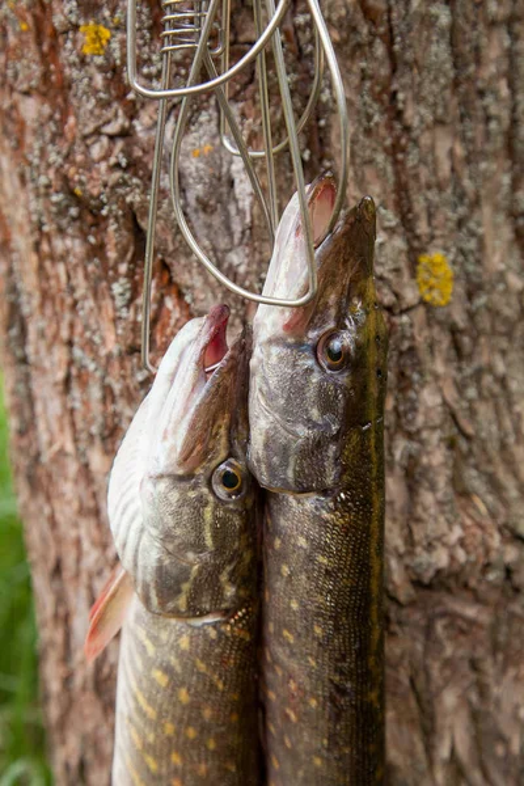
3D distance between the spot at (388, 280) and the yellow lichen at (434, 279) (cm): 2.5
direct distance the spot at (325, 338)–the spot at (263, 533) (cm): 8.6
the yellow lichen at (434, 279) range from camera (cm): 45.7
